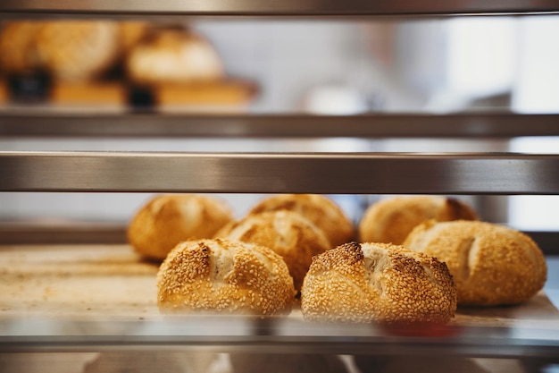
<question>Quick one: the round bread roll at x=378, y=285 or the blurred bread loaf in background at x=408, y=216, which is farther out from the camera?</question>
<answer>the blurred bread loaf in background</answer>
